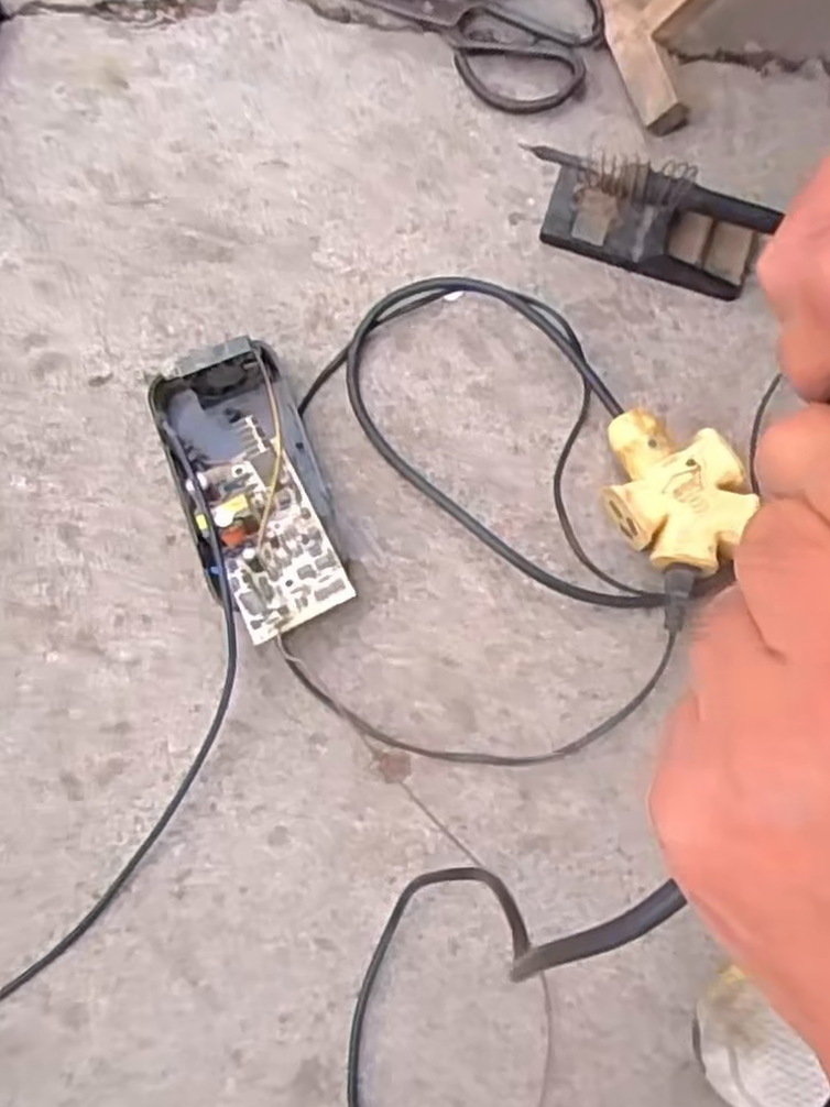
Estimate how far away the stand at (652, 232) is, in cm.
60.7
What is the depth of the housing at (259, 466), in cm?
56.6
